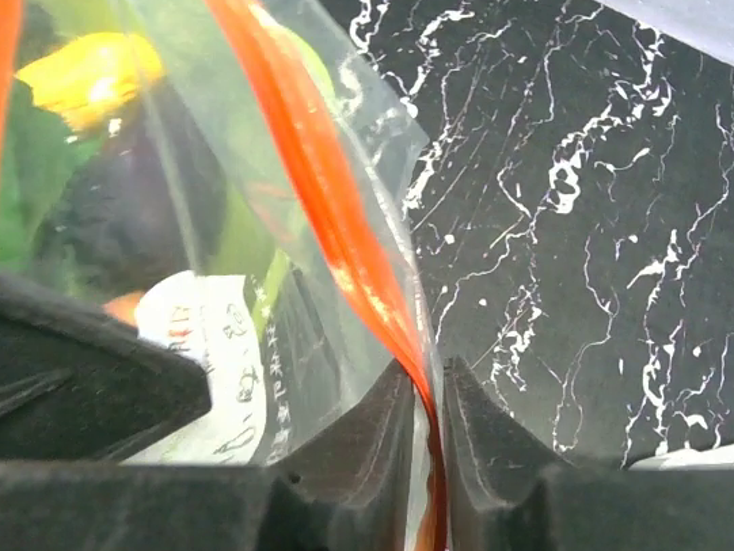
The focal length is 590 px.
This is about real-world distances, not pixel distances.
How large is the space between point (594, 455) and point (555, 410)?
0.04m

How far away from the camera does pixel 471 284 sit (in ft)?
1.27

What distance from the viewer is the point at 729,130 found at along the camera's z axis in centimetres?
44.6

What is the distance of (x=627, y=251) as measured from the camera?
0.40m

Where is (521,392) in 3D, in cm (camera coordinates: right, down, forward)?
(9.9, 7.5, 36.6)

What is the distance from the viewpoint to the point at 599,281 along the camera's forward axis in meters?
0.40

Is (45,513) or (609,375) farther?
(609,375)

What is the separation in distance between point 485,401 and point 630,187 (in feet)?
1.20

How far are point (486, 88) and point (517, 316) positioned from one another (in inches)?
6.99

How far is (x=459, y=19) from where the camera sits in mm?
458

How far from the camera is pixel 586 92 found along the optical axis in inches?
17.54

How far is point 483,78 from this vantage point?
1.450ft

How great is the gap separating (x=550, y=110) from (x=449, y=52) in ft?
0.29

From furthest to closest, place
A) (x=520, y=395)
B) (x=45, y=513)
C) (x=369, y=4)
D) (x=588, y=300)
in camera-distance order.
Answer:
(x=369, y=4)
(x=588, y=300)
(x=520, y=395)
(x=45, y=513)

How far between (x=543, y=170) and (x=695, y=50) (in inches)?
7.55

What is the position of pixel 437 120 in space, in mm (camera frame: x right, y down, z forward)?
(52, -112, 426)

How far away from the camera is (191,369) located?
5.65 inches

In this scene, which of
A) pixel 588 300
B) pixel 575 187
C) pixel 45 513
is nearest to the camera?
pixel 45 513

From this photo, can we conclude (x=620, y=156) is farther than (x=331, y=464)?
Yes

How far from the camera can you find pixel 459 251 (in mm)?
395

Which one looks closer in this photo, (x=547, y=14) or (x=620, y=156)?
(x=620, y=156)

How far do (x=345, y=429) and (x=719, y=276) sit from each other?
0.40m

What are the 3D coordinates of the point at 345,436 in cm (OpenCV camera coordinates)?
(-0.3, 2.7, 9.8)
